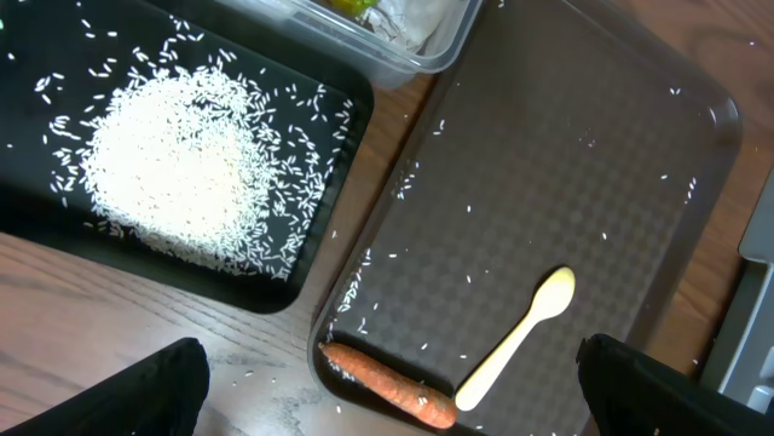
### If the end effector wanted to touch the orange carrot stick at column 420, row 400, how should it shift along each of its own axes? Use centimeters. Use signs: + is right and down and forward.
(2.6, 20.6, 15.5)

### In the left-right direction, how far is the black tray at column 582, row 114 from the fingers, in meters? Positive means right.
0.178

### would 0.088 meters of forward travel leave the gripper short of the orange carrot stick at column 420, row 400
Yes

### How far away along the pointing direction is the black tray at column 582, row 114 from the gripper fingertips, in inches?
11.7

